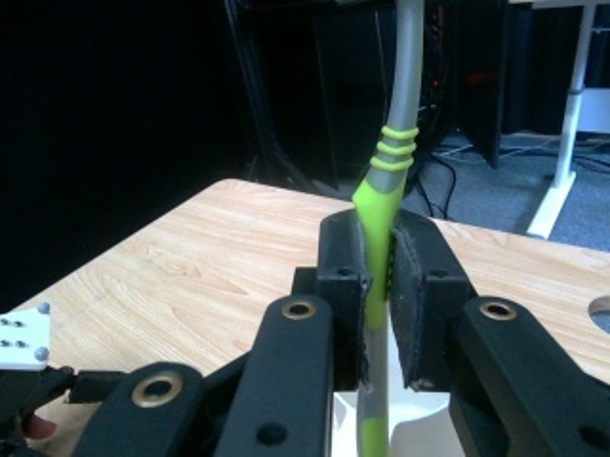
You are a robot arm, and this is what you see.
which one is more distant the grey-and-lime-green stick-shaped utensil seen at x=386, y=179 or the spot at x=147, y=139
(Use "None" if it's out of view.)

I'd go with the spot at x=147, y=139.

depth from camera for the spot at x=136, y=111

Maybe 1238 mm.

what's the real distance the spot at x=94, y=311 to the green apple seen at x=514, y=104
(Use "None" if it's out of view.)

None

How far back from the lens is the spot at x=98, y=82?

Roughly 1132 mm from the viewpoint.

